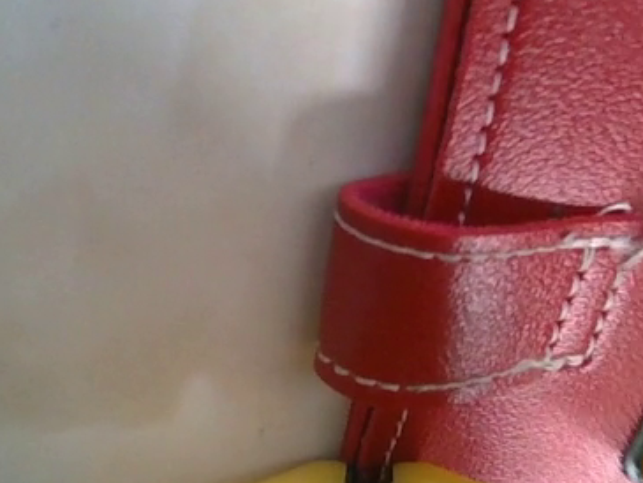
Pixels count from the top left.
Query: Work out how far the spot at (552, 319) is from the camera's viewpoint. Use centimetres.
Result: 7.8 cm
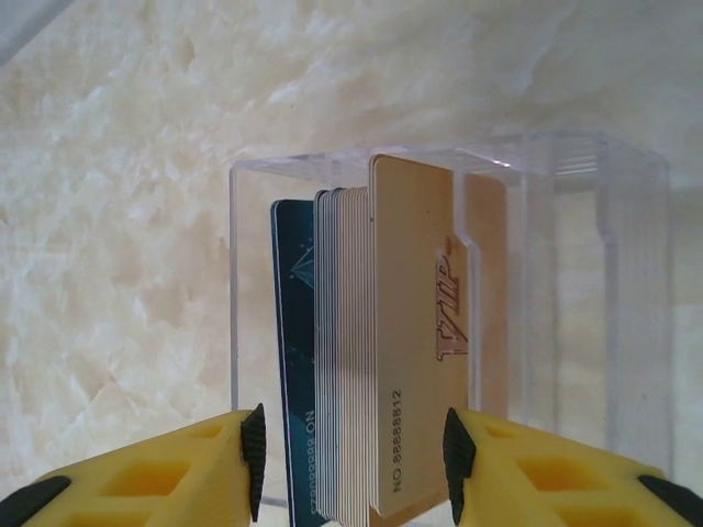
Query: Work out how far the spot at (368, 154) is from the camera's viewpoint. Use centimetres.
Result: 17.8 cm
